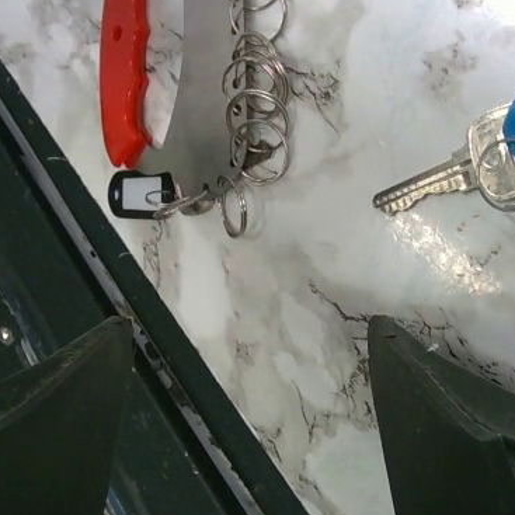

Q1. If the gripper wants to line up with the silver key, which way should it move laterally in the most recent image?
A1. right

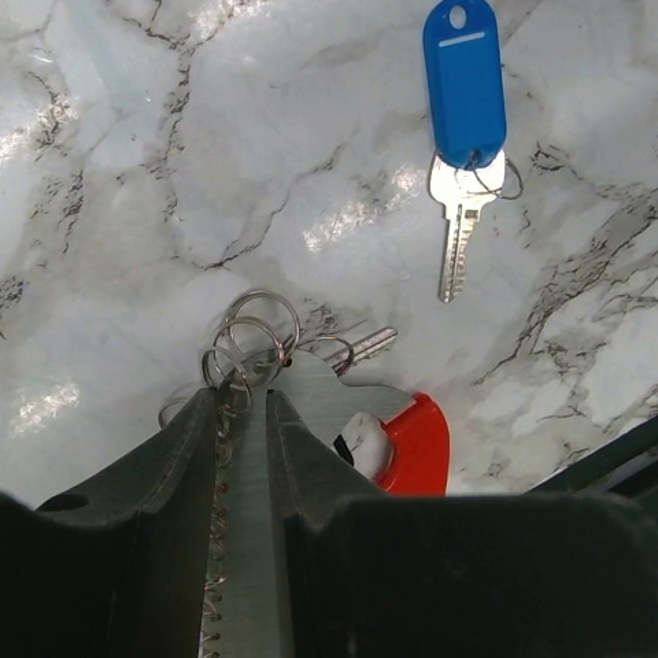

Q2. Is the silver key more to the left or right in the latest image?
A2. right

